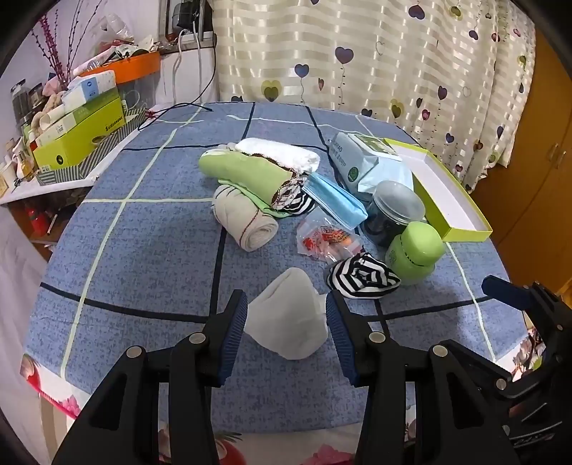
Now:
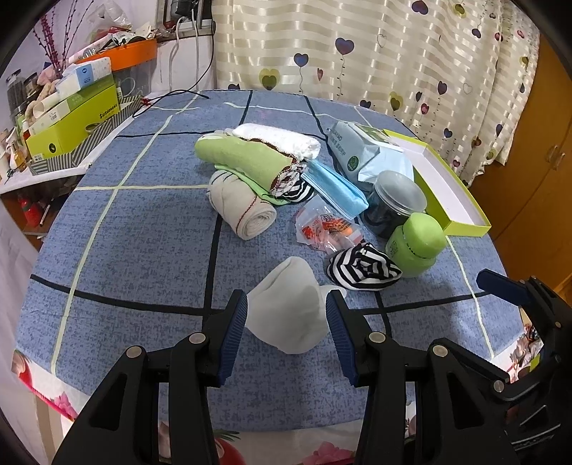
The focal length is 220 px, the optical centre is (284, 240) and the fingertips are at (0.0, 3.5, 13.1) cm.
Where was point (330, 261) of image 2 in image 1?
[330, 271]
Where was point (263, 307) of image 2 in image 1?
[264, 316]
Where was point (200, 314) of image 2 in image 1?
[206, 322]
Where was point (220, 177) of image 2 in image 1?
[224, 191]
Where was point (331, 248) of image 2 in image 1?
[331, 258]
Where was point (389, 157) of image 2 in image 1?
[387, 167]
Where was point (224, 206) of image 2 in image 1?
[228, 220]
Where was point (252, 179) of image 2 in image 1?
[254, 193]
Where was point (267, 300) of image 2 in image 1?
[268, 309]
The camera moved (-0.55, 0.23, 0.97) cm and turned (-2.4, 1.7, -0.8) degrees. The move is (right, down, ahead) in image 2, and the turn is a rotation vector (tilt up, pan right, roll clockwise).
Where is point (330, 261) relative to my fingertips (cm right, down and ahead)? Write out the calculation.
Same point in image 1: (330, 271)
Lens distortion: small
With the camera's turn undone = (330, 271) rotated by (2.4, -1.7, 0.8) degrees = (323, 262)
Parallax in x = 323 - 330 = -7 px, too small to triangulate
Depth by eye ≈ 21.2 cm
Right of the camera = (x - centre x) · depth / focal length = (330 - 284) · 21.2 / 220 = 4.4 cm
Down from the camera = (y - centre y) · depth / focal length = (261 - 240) · 21.2 / 220 = 2.0 cm
From the fingertips = (right, down, depth) - fingertips = (4.4, 2.0, 21.2) - (0.0, 3.5, 13.1) = (4.4, -1.5, 8.1) cm
Between the fingers? no
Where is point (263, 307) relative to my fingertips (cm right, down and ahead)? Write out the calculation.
Same point in image 1: (264, 316)
Lens distortion: small
With the camera's turn undone = (264, 316) rotated by (2.4, -1.7, 0.8) degrees = (257, 306)
Parallax in x = 257 - 263 = -6 px, too small to triangulate
Depth by eye ≈ 14.9 cm
Right of the camera ≈ -1.5 cm
Down from the camera ≈ 4.7 cm
From the fingertips = (right, down, depth) - fingertips = (-1.5, 4.7, 14.9) - (0.0, 3.5, 13.1) = (-1.5, 1.2, 1.8) cm
Between the fingers? maybe
